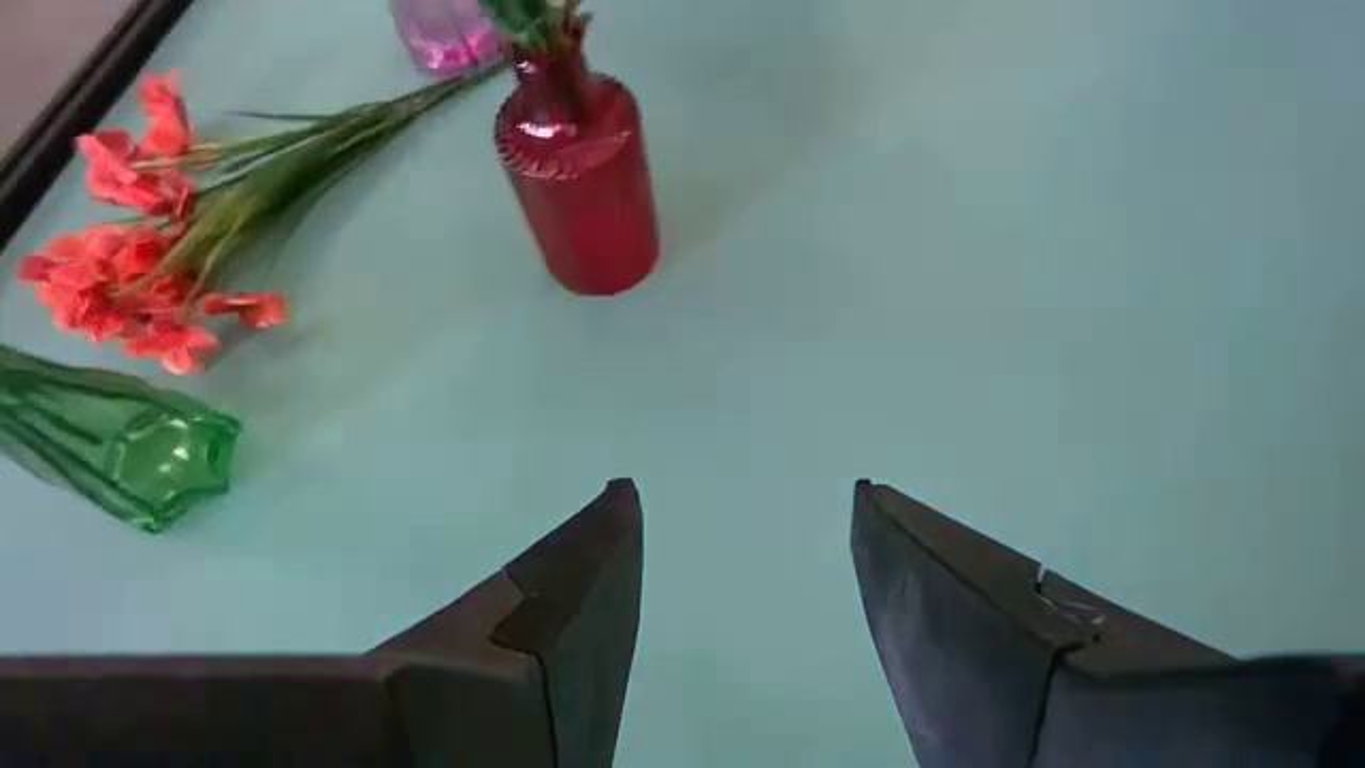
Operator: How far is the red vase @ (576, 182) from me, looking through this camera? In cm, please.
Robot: 26.4 centimeters
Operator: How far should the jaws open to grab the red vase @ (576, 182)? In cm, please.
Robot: 5.5 centimeters
